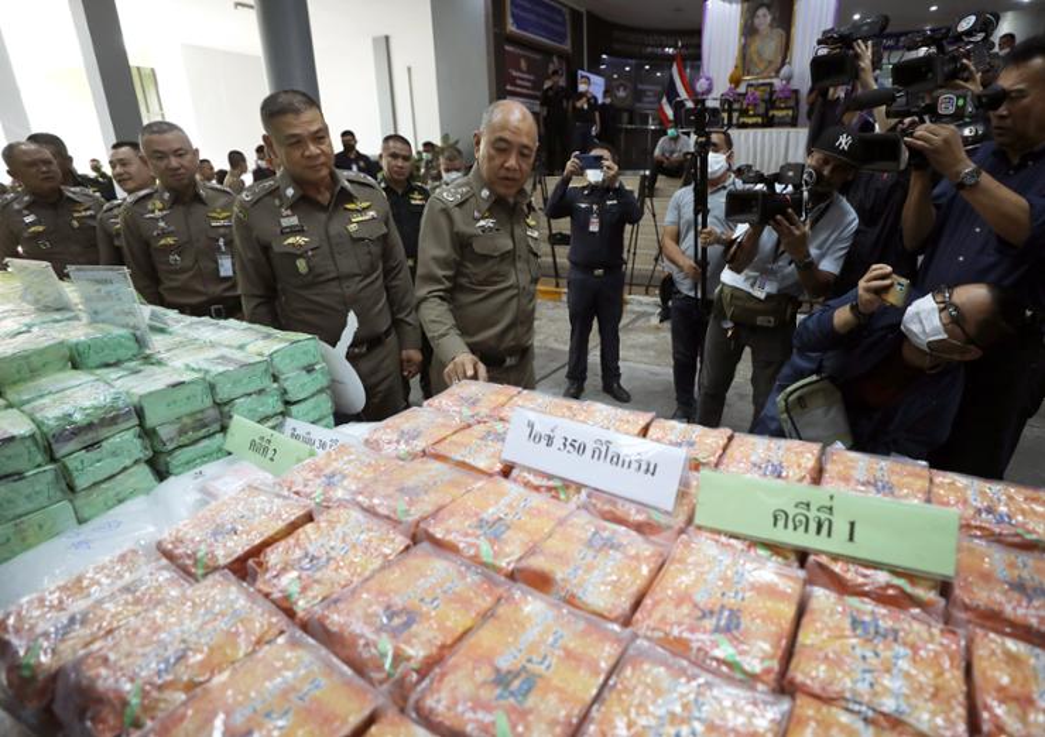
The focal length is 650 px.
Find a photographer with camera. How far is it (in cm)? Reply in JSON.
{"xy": [777, 277], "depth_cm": 215.4}
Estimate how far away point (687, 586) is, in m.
0.835
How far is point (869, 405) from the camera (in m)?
1.480
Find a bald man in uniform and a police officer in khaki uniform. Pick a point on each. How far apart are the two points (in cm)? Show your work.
Bald man in uniform: pixel (483, 259), depth ~ 185.9 cm
Police officer in khaki uniform: pixel (328, 254), depth ~ 191.0 cm
Gap in the image plane ~ 46.2 cm
Depth gap = 191.0 - 185.9 = 5.1 cm
Total distance = sqrt(gap in the image plane**2 + depth gap**2) = sqrt(46.2**2 + 5.1**2) = 46.5 cm
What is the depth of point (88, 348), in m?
1.212
